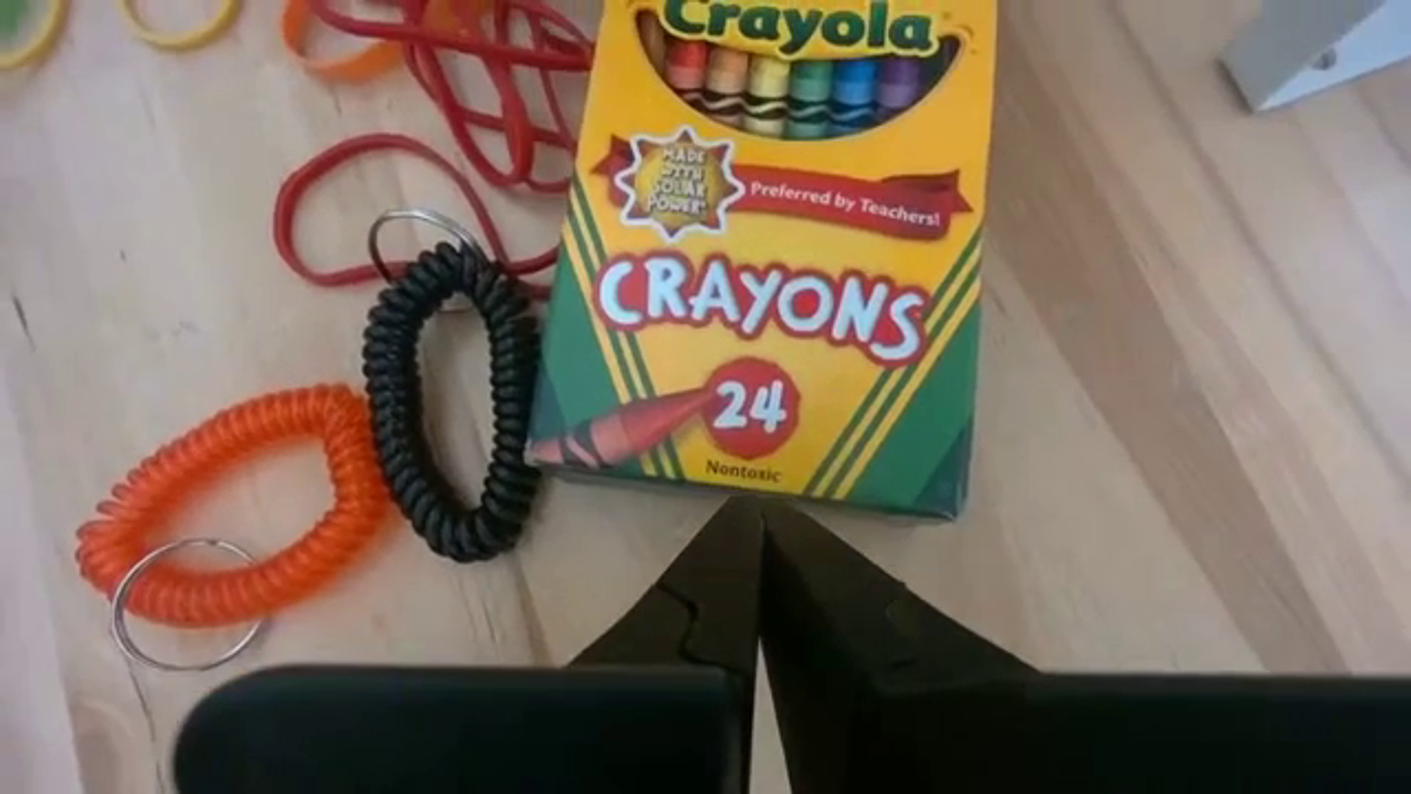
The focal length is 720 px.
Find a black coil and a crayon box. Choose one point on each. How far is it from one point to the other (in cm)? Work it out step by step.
Black coil: at (468, 532), depth ≈ 13.7 cm
Crayon box: at (761, 338), depth ≈ 11.9 cm
Gap across the image ≈ 6.5 cm
Depth gap = 13.7 − 11.9 = 1.8 cm
Straight-line distance = √(gap across the image² + depth gap²) = √(6.5² + 1.8²) = 6.7 cm
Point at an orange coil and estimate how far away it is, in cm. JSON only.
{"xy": [184, 596], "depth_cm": 13.6}
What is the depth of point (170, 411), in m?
0.150
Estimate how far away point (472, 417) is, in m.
0.147
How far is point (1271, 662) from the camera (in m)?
0.133
